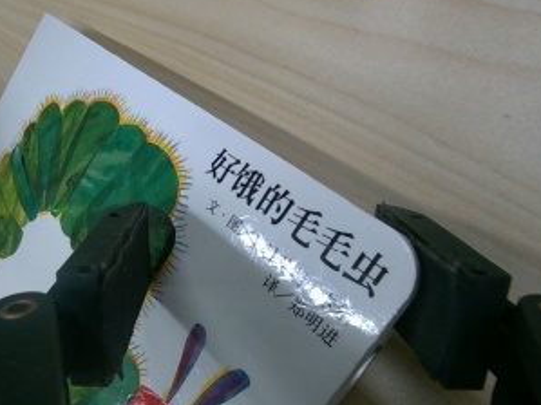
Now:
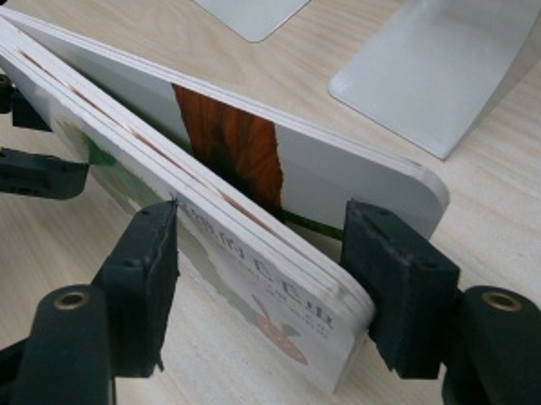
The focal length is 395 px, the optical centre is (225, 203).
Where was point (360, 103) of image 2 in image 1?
out of view
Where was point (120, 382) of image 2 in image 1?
hidden
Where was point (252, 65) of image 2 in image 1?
out of view
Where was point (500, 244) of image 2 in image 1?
[471, 107]
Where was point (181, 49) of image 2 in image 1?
out of view
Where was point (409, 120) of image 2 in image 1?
out of view
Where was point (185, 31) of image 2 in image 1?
out of view
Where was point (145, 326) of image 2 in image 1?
on the gripper
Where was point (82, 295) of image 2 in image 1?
on the gripper
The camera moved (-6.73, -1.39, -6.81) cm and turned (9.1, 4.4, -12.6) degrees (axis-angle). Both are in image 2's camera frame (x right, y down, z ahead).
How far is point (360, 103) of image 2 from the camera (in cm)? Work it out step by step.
In image 1: out of view, so can't triangulate
Estimated depth ≈ 23.4 cm
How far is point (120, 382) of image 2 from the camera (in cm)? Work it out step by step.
In image 1: hidden, so can't triangulate
Estimated depth ≈ 21.6 cm
